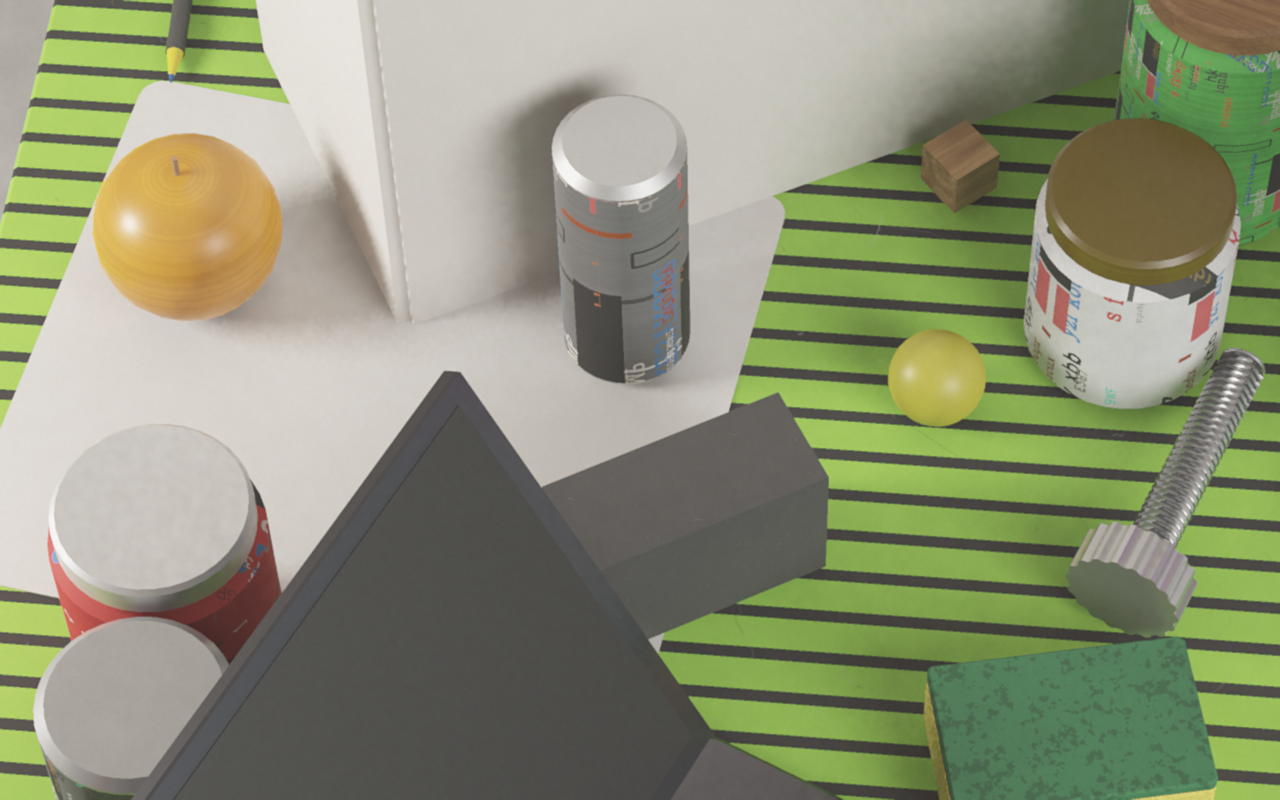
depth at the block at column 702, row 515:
1.49 metres
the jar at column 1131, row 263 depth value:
1.51 metres
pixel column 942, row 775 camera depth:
1.47 metres
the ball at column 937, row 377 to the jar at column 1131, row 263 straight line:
0.10 metres
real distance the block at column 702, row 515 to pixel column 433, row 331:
0.19 metres
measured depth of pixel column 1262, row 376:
1.57 metres
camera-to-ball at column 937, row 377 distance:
1.56 metres
